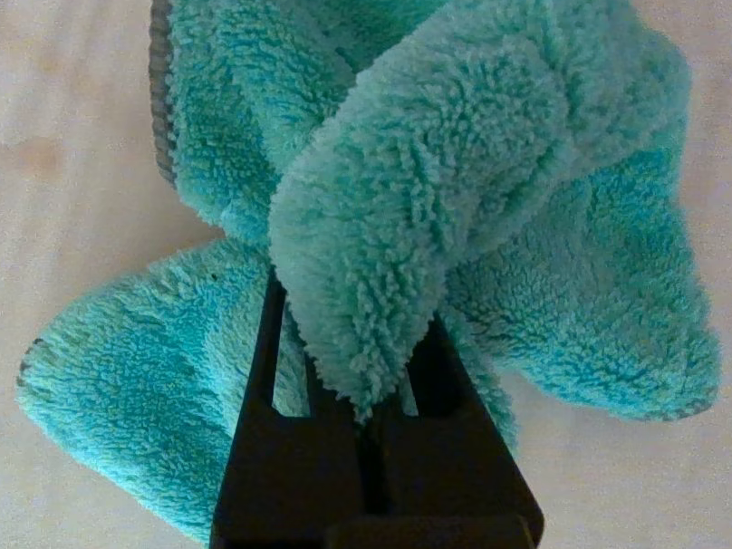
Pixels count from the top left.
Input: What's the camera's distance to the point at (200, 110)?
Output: 116 millimetres
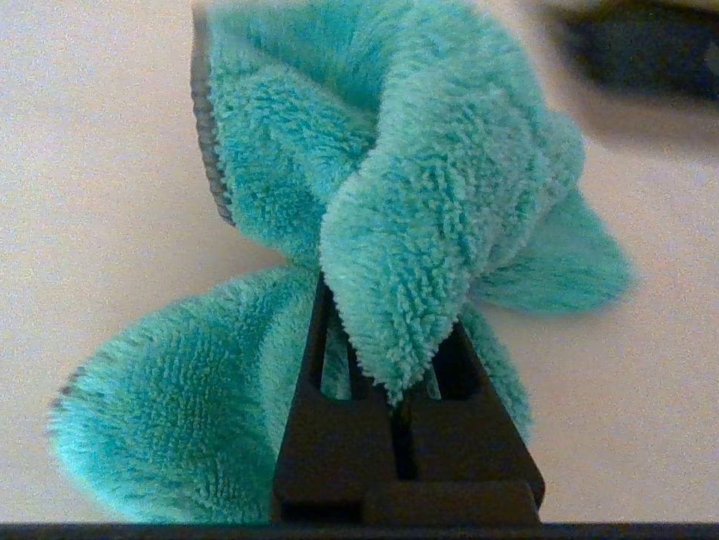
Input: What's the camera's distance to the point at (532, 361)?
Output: 176 millimetres
